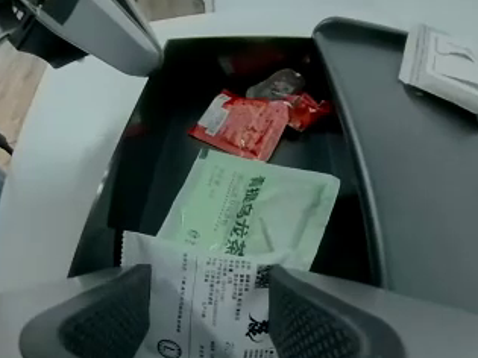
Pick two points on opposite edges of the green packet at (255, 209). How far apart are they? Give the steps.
True size ≈ 9.6 cm
Edge pixels: (178, 193), (326, 225)
Apparent size = √((326 - 178)² + (225 - 193)²) = 151 px
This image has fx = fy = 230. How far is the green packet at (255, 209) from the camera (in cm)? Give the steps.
Depth = focal length × true size / apparent size = 230 × 9.6 / 151 = 14.6 cm
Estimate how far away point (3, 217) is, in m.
0.163
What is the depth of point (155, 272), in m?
0.102
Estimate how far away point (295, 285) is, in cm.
8.8
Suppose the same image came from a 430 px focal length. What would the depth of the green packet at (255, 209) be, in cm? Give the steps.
Depth = focal length × true size / apparent size = 430 × 9.6 / 151 = 27.3 cm
